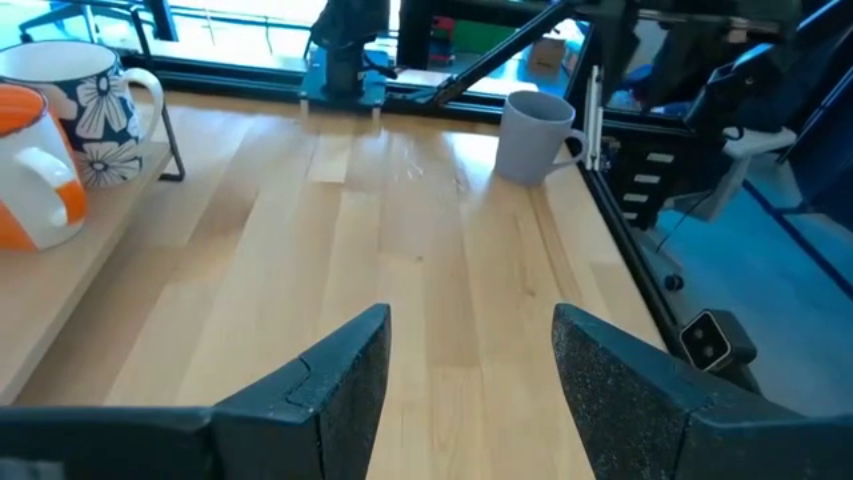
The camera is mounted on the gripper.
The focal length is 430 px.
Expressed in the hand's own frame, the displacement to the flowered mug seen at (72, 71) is 29.5 centimetres to the left, 6.9 centimetres up and 26.8 centimetres forward.
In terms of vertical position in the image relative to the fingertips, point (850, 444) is further down.
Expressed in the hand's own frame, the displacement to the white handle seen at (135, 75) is 26.3 centimetres to the left, 6.7 centimetres up and 29.4 centimetres forward.
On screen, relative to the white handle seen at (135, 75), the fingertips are lower.
